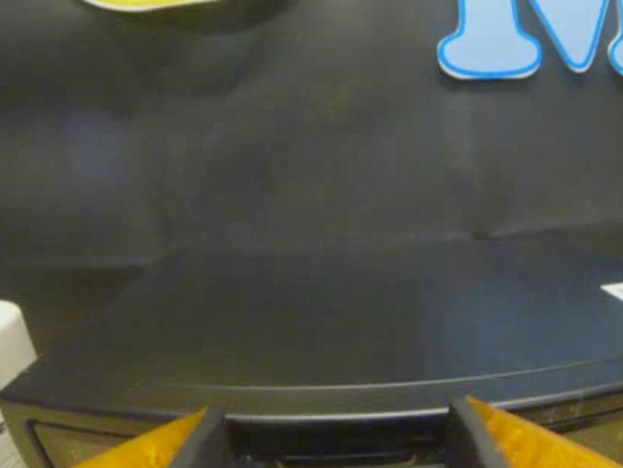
1. The electric oven seen at [399, 333] closer than 10cm to the lens?
no
2. Is the separation between point [509, 98] and the camera under 96cm?
yes
3. Estimate how far from the lens point [214, 69] is. (in cm) No need to be exact.
46
4. what depth is point [148, 351] at
(in cm) No need to be exact.
21
5. What depth would a depth sensor at the camera report for point [547, 137]? (in cm) No need to be exact.
46
